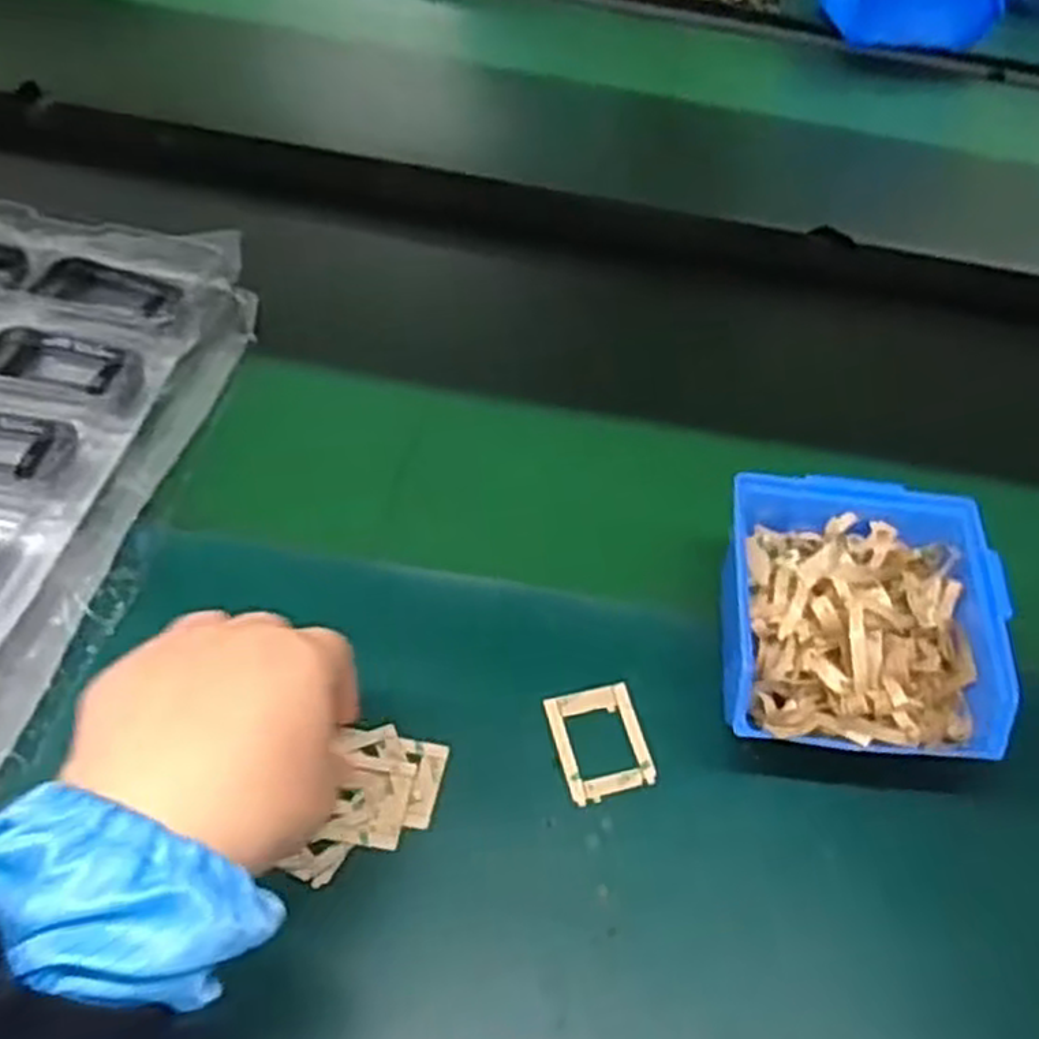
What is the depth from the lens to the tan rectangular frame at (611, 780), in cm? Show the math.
Edge pixels: (584, 690), (616, 796)
Physical size across the line of sight ~ 5.1 cm
Size in pixels = sqrt((616 - 584)**2 + (796 - 690)**2) = 111 px
Focal length ~ 1000 px
Distance = focal length * physical size / size in pixels = 1000 * 5.1 / 111 = 45.9 cm
